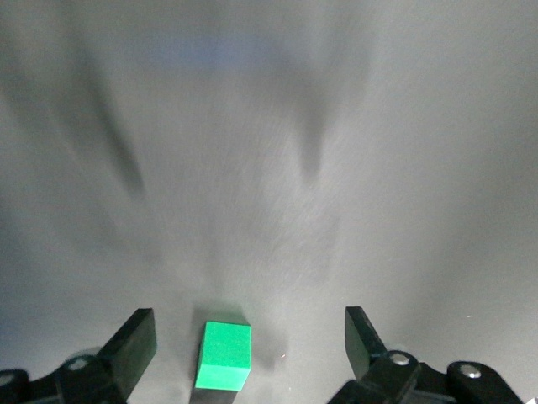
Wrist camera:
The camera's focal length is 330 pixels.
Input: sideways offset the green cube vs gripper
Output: left 2.3 cm
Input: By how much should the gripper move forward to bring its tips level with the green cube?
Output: approximately 5.9 cm
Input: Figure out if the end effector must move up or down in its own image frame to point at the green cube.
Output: down
